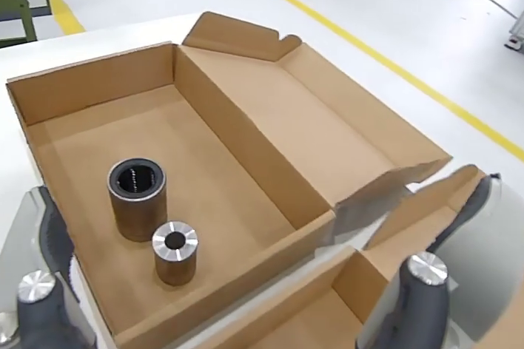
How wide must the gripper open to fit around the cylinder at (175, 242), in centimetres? My estimate is 3.5 centimetres.
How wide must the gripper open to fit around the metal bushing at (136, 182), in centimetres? My estimate is 4.6 centimetres.
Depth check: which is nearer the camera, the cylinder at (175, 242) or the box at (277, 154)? The cylinder, I think.
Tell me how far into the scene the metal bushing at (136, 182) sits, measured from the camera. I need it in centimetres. It's about 32.8 centimetres away.
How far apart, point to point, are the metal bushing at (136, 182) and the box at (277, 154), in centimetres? approx 14.3 centimetres
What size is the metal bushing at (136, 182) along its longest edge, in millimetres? I make the metal bushing at (136, 182) about 82 millimetres.
